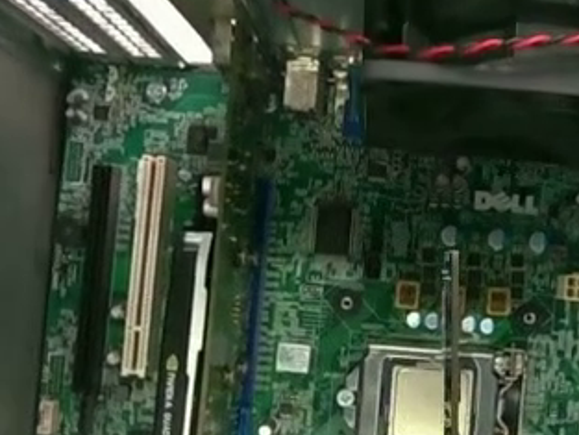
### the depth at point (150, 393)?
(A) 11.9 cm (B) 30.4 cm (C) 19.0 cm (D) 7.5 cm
(B) 30.4 cm

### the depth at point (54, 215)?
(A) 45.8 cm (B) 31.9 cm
(B) 31.9 cm

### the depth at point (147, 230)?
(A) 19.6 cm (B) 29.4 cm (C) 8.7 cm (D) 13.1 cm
(B) 29.4 cm

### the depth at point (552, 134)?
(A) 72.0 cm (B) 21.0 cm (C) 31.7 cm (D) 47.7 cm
(B) 21.0 cm

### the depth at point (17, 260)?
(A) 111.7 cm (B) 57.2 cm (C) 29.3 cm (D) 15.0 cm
(C) 29.3 cm

